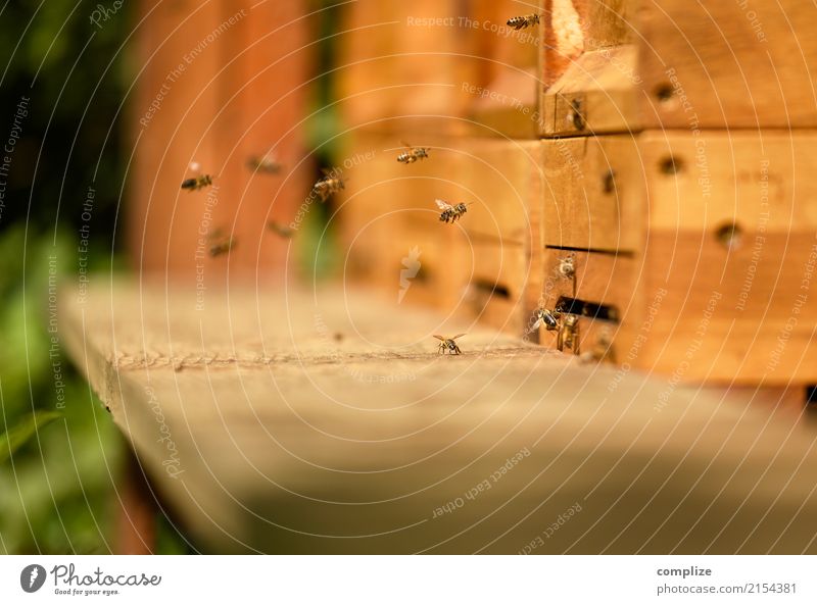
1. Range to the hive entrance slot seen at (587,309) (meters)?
Around 0.693 m.
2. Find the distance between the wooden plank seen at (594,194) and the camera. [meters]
Around 0.677 m.
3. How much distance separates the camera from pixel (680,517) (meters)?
Around 0.551 m.
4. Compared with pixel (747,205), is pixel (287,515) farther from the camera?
Nope.
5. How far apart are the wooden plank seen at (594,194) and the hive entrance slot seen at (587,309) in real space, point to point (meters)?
Around 0.056 m.
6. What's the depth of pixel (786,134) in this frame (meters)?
Around 0.673 m.
